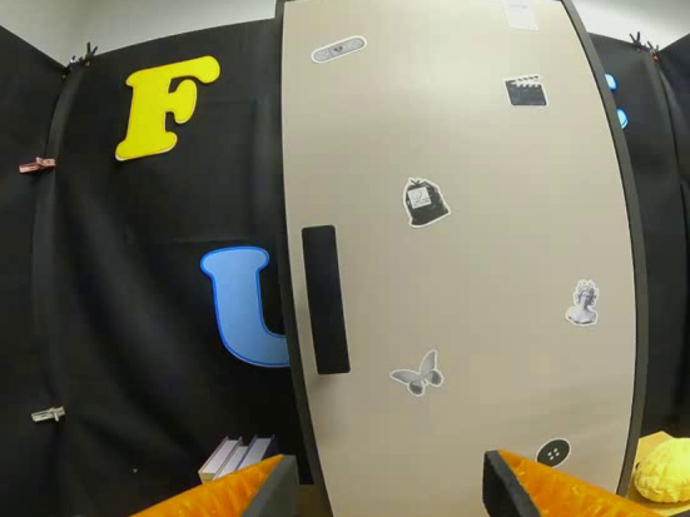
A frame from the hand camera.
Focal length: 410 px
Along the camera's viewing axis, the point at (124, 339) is 33.9 inches out.
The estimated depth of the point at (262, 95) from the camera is 35.9 inches.
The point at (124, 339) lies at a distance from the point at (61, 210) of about 16.7 inches.
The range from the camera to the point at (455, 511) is 14.4 inches.
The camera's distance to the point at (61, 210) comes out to 34.2 inches.
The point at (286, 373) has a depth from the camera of 33.2 inches.
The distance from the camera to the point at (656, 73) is 36.5 inches.
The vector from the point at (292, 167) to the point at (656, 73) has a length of 54.4 inches.
